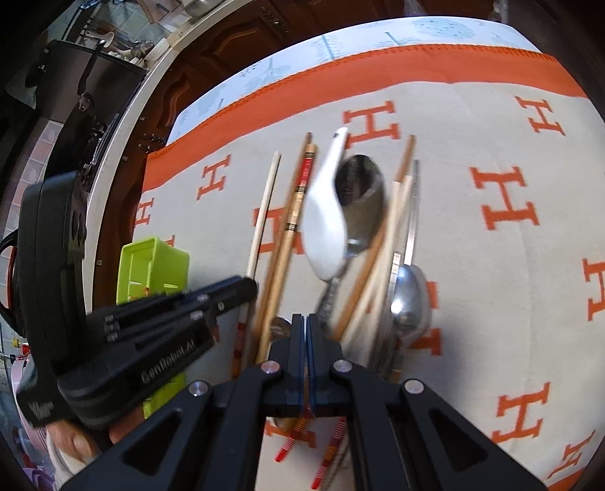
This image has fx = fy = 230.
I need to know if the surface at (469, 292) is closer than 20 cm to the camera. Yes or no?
yes
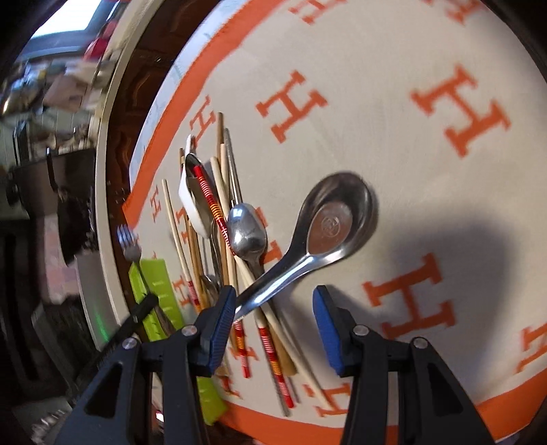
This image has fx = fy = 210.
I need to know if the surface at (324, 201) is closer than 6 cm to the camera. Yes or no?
no
